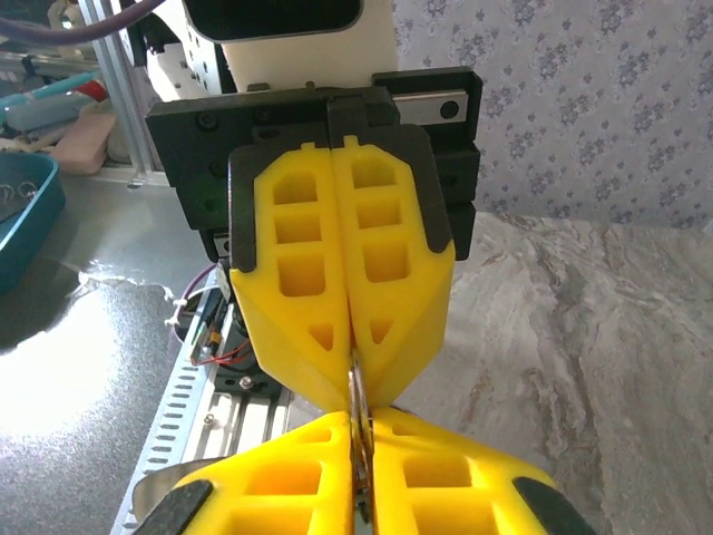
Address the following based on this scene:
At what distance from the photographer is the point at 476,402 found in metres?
0.468

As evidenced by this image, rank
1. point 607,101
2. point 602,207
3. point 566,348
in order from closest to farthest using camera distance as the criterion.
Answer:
1. point 566,348
2. point 607,101
3. point 602,207

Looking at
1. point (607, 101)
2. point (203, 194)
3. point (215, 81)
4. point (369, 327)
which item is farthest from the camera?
point (607, 101)

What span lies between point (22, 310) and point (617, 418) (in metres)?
0.683

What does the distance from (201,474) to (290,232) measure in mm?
55

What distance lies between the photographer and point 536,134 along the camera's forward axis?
2.227ft

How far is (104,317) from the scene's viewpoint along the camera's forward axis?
506mm

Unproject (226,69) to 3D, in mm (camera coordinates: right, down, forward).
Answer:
(-70, -106, 232)

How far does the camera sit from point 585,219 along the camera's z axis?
2.592 feet

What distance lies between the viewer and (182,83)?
1.355 feet

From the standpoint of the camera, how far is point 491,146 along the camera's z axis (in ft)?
2.283

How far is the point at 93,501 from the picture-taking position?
372 mm

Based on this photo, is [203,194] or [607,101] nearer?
[203,194]

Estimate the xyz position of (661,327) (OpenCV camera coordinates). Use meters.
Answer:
(0.397, 0.077, 0.565)

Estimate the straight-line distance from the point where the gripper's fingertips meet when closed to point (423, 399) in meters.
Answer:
0.393

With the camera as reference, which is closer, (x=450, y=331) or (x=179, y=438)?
(x=179, y=438)

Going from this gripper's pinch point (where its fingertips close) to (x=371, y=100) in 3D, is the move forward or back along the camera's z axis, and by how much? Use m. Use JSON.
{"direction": "forward", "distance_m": 0.026}

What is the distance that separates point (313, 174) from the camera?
0.352ft

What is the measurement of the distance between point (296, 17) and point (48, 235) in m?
0.627

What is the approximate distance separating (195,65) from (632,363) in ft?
1.817

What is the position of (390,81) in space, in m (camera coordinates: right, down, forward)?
(0.010, -0.058, 0.136)

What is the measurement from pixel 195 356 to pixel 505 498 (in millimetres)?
455

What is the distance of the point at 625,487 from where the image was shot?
0.414 m

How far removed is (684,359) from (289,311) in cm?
61.4

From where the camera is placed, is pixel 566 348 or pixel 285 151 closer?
pixel 285 151

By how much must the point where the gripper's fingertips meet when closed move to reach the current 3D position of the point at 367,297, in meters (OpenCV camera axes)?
(0.001, -0.029, -0.001)

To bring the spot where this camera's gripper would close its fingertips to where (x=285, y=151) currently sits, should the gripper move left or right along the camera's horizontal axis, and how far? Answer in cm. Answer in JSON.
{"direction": "left", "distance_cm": 2.0}
